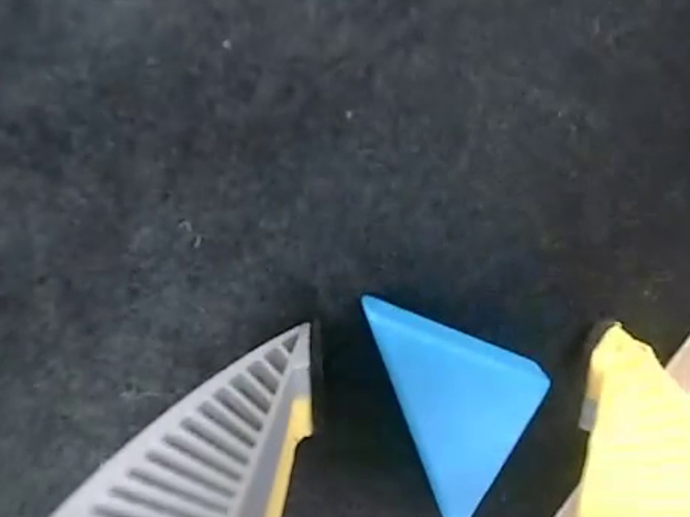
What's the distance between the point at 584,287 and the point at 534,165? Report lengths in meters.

~0.024 m

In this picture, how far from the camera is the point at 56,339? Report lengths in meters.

Depth: 0.112 m.

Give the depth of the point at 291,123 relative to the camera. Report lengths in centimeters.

10.1 cm or so.

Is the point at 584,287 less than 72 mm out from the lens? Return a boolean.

false

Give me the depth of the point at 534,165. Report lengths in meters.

Somewhere near 0.107 m.

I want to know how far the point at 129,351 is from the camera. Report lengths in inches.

The point at 129,351 sits about 4.5 in away.

